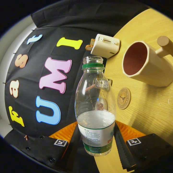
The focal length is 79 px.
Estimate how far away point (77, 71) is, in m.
0.686
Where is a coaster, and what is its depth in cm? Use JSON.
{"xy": [124, 98], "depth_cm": 31.5}
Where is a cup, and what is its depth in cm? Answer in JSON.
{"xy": [146, 65], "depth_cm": 9.7}
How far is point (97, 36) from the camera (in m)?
0.367
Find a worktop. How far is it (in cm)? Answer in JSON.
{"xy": [158, 108], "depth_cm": 15.2}
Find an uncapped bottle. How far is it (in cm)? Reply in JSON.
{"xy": [95, 108], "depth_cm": 9.3}
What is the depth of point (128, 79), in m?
0.328
